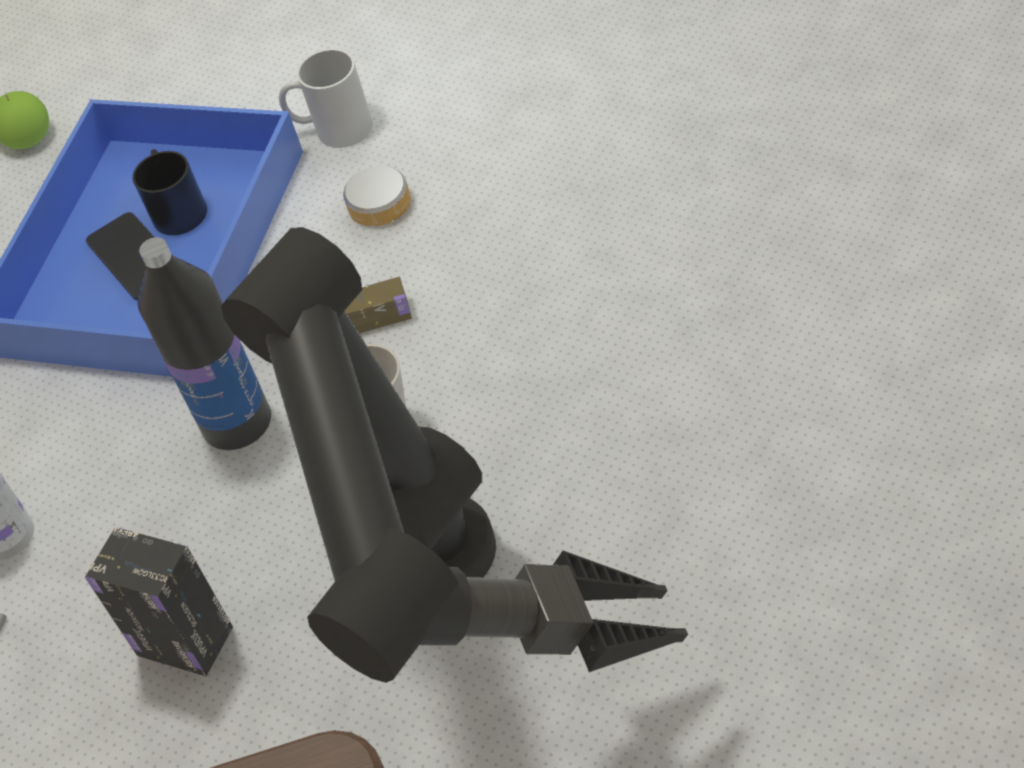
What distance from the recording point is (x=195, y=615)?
6.143 ft

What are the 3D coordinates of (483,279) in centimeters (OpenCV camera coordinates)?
(-3.6, -13.1, 221.6)

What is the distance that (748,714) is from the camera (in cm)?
178.6

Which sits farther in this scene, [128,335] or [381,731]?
[128,335]

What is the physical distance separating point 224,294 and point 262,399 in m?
0.196

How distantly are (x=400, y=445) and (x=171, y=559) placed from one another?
0.267 m

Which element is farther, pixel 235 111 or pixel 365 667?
pixel 235 111

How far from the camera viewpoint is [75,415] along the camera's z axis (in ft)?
7.185

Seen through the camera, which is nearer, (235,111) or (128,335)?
(128,335)

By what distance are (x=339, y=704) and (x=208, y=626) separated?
0.167 metres

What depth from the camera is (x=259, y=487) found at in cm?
207.1

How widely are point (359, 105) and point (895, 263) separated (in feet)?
2.458

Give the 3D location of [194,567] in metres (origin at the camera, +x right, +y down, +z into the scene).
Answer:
(-0.332, 0.192, 1.851)

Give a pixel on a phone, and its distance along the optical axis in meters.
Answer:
[122, 250], 2.342 meters

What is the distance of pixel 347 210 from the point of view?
7.656 feet

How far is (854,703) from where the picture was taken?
1.774 metres

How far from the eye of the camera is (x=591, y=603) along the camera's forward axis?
1.897 meters

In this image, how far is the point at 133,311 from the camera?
2280 mm
